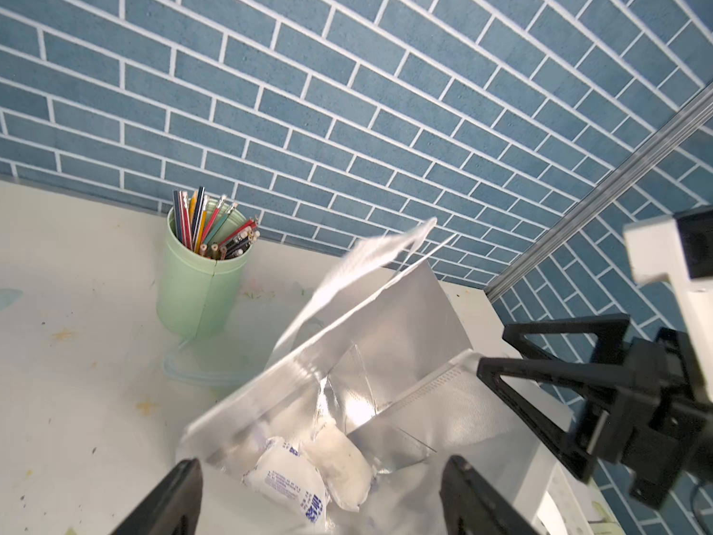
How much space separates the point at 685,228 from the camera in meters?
0.174

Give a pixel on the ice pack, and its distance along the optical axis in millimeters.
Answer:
(287,480), 330 millimeters

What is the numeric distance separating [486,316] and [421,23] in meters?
0.650

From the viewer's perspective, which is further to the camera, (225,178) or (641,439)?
(225,178)

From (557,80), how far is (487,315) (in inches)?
20.08

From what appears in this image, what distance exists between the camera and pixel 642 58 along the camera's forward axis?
0.611 meters

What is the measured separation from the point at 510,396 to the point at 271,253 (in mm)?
496

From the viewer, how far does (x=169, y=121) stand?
1.574ft

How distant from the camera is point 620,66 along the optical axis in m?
0.611

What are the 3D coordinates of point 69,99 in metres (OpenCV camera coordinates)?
(-0.415, -0.228, 0.427)

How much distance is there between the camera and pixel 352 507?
36.0 cm

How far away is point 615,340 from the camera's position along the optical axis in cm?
24.1

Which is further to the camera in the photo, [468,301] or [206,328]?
[468,301]

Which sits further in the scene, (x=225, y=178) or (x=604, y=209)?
(x=604, y=209)

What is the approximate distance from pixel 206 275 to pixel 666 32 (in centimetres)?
79.2

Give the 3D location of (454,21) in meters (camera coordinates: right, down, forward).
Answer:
(0.137, -0.330, 0.495)

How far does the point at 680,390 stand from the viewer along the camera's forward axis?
19.2cm

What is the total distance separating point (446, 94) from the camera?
568mm
